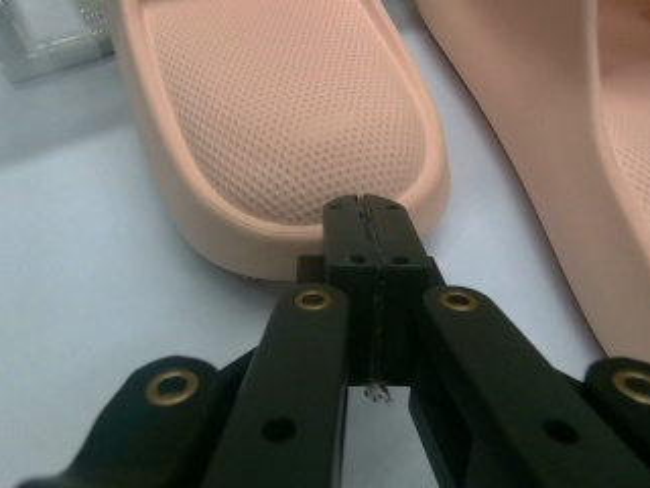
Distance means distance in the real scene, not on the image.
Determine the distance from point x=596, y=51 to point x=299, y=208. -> 0.092 m
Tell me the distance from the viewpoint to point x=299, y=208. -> 0.104 m
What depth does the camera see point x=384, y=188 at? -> 0.113 m
